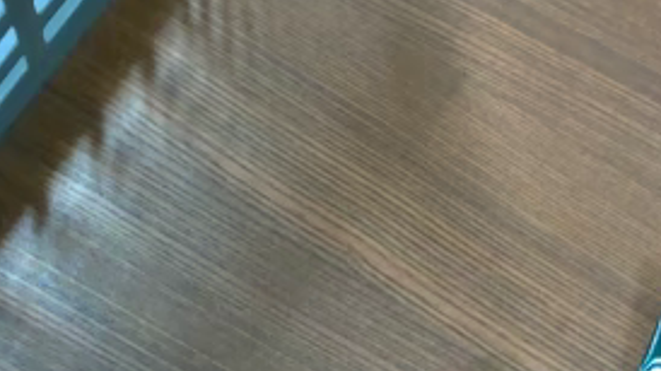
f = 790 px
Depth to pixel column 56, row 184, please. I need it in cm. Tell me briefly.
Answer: Along the camera's viewing axis, pixel column 56, row 184 is 31.0 cm out.
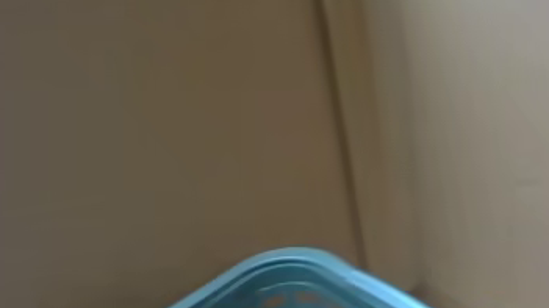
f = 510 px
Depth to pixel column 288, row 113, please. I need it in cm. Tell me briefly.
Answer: Along the camera's viewing axis, pixel column 288, row 113 is 62.9 cm out.
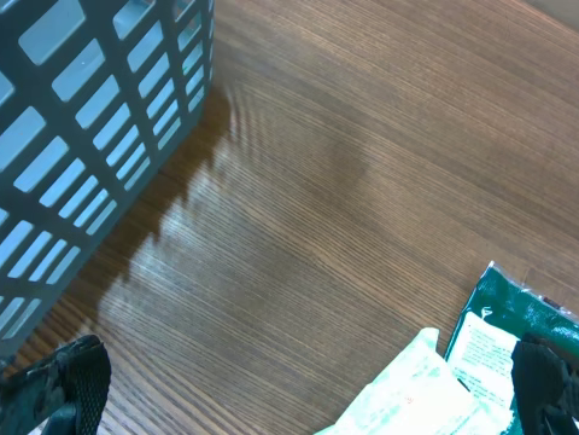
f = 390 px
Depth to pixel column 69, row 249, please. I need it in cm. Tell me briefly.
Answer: Along the camera's viewing axis, pixel column 69, row 249 is 25.1 cm out.
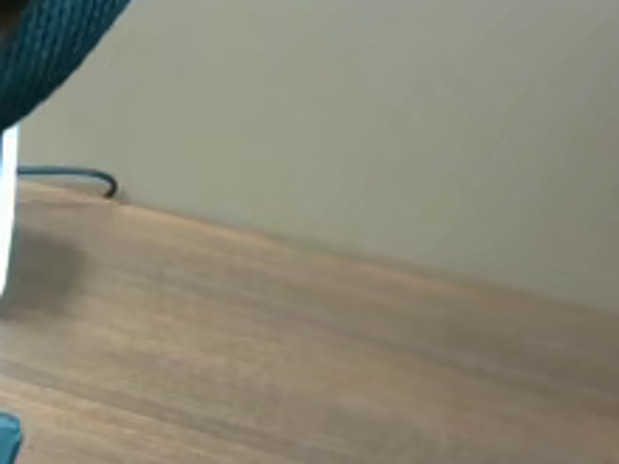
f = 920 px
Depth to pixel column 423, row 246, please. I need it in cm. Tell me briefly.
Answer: Along the camera's viewing axis, pixel column 423, row 246 is 64.6 cm out.
